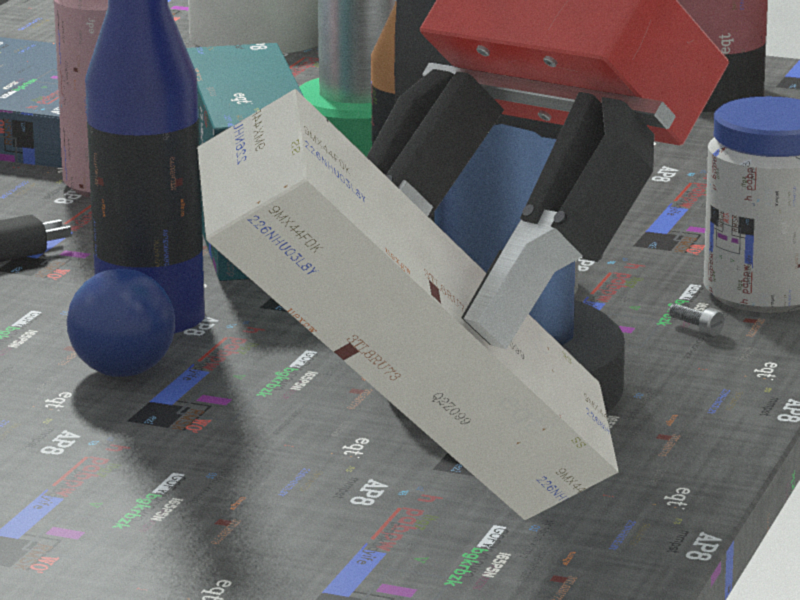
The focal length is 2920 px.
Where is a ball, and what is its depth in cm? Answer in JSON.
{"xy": [120, 322], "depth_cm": 150.0}
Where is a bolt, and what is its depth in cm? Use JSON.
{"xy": [704, 319], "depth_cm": 157.2}
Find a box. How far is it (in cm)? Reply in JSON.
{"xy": [400, 304], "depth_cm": 98.4}
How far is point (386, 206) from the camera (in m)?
0.988
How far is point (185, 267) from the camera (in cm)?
158.1
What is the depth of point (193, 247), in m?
1.583
